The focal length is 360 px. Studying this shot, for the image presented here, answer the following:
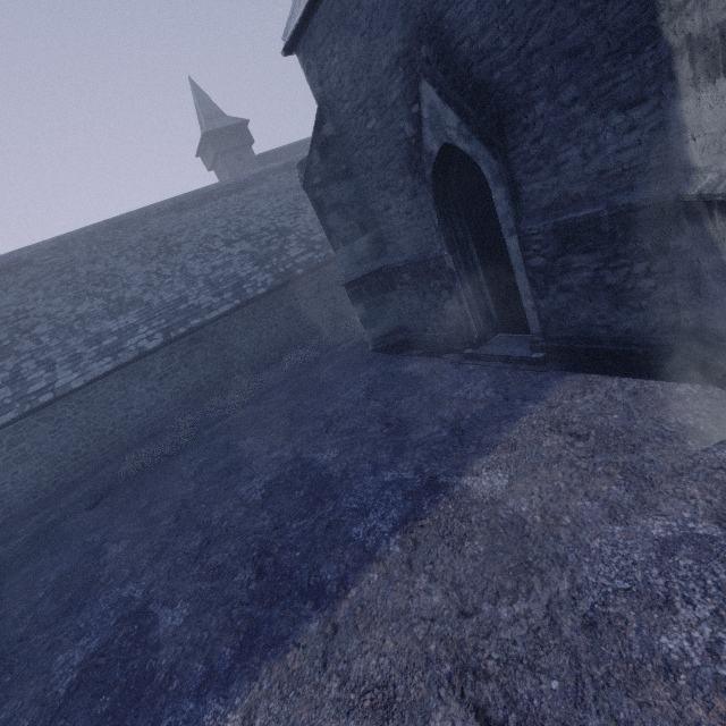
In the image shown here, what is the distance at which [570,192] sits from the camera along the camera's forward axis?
17.4ft

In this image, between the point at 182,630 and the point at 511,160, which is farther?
the point at 511,160

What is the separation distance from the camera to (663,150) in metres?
4.29

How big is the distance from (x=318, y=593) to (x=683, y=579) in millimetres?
3590

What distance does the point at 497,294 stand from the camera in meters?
7.70

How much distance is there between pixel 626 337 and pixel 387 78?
241 inches

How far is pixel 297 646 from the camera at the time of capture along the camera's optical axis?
387 centimetres

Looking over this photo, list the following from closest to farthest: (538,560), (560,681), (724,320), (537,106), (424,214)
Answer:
1. (560,681)
2. (538,560)
3. (724,320)
4. (537,106)
5. (424,214)

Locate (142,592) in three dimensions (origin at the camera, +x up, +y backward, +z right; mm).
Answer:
(-3656, -5777, -3512)

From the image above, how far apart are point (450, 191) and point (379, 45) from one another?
2.77 meters

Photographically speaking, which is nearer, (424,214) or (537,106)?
(537,106)

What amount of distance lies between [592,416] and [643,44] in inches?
172

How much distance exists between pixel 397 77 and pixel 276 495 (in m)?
7.85

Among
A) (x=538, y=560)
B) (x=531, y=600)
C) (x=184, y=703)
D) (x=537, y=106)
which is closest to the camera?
(x=531, y=600)

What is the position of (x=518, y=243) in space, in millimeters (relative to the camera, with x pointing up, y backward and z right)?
(2004, -6078, 2612)

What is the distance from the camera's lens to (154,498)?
28.7ft

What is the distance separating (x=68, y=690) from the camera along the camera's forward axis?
4.66 m

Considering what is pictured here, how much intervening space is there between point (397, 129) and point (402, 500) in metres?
6.80

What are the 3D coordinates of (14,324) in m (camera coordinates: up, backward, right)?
(1.48, -14.18, -13.63)

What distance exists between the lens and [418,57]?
6035mm

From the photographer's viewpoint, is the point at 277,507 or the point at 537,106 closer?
the point at 537,106

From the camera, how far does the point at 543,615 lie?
3.16 m

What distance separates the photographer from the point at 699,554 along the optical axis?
3078mm
